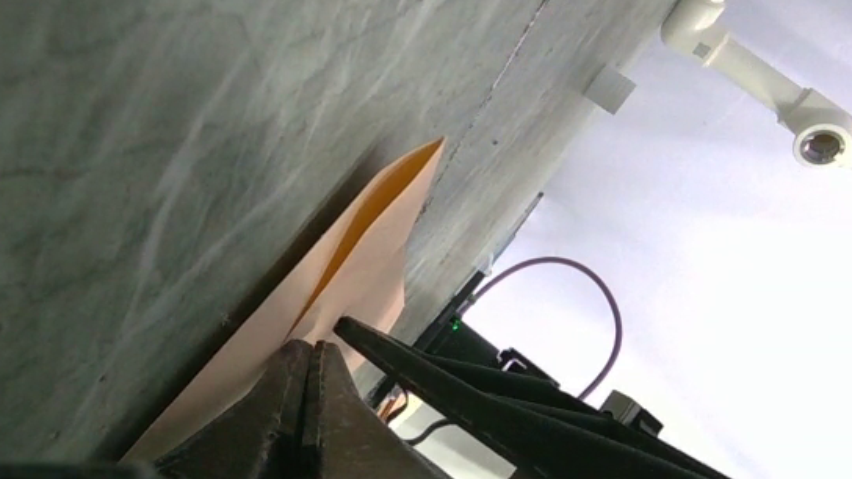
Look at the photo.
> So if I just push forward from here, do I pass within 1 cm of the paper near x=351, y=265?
No.
